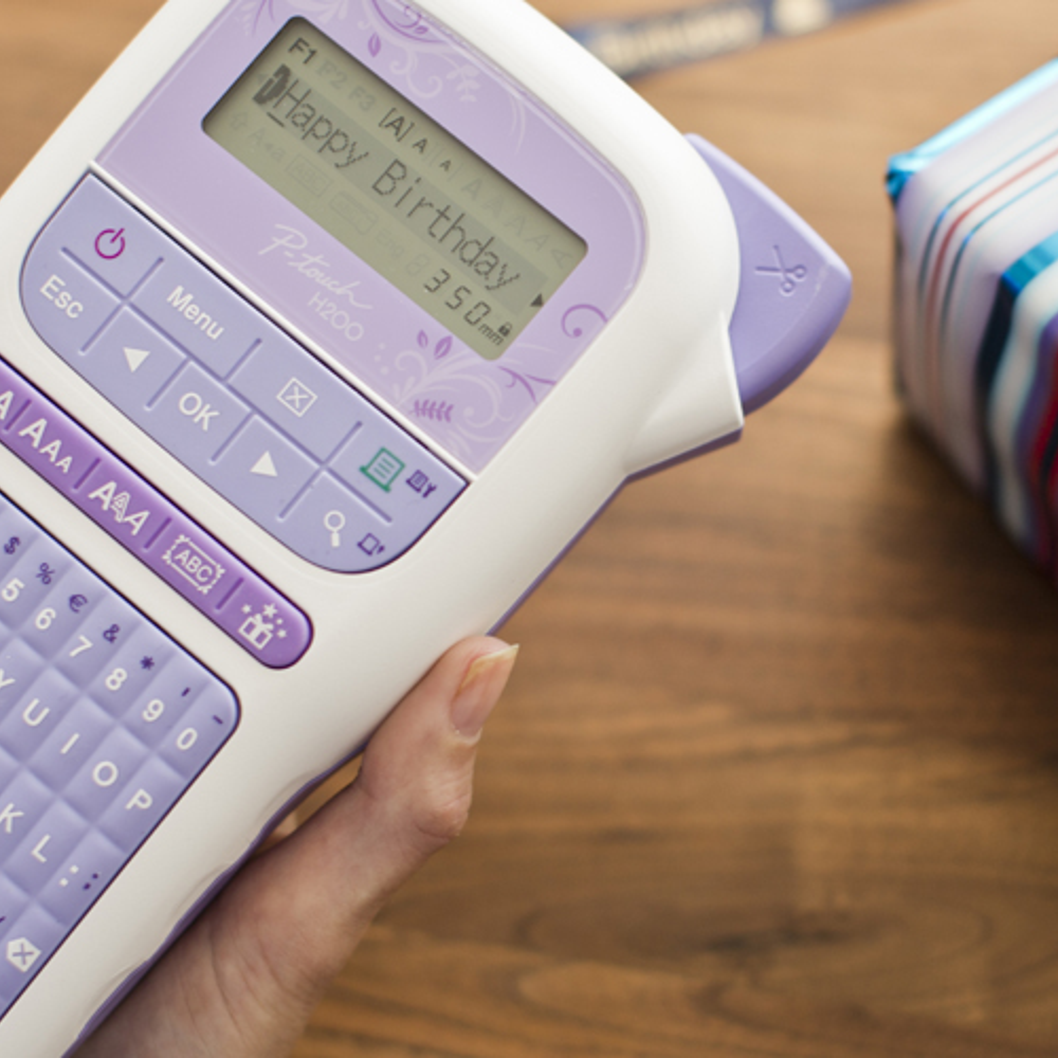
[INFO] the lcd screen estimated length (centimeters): 6
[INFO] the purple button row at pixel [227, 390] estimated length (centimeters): 7
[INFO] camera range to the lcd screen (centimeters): 27
